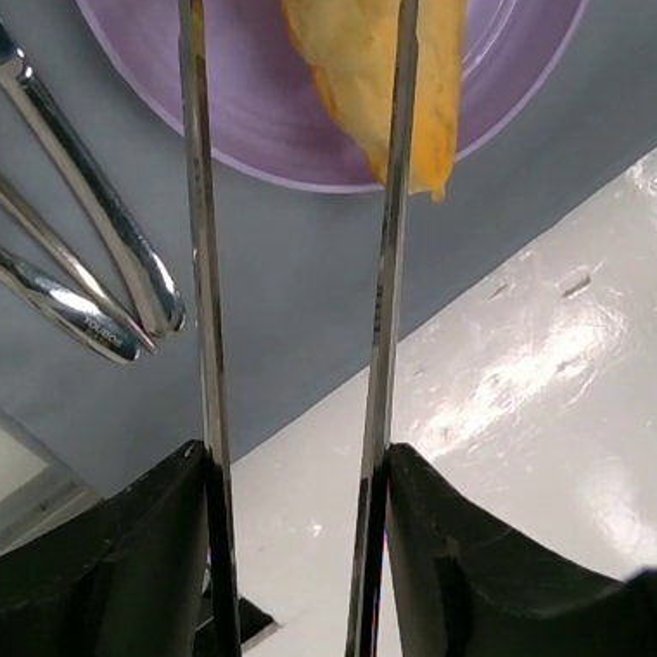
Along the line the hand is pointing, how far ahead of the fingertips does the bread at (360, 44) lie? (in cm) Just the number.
13.1
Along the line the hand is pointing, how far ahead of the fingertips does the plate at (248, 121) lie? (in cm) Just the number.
14.9
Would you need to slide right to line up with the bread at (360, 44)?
yes
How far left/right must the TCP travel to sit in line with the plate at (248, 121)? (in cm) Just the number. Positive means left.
+2.1
